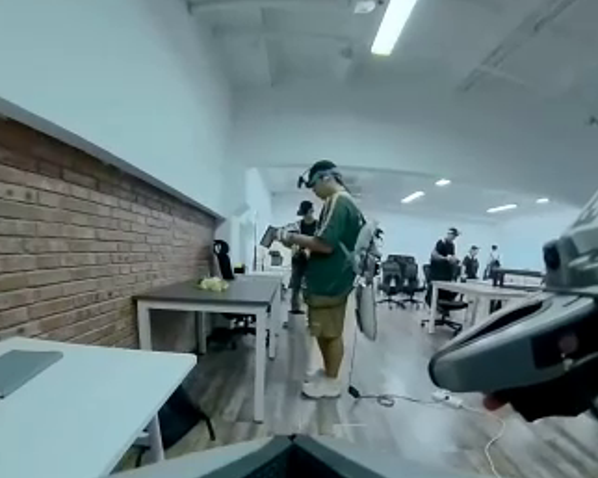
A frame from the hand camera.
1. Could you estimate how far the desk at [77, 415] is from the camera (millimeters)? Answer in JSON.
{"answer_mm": 296}
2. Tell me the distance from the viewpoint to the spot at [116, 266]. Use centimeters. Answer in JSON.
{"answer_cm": 132.3}
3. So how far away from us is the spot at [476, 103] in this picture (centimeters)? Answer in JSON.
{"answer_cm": 338.2}
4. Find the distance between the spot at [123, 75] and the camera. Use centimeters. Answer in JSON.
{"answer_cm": 115.0}
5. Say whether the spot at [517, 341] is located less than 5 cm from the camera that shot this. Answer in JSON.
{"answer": false}
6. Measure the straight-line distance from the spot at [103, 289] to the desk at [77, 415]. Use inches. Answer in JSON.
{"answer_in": 43.3}
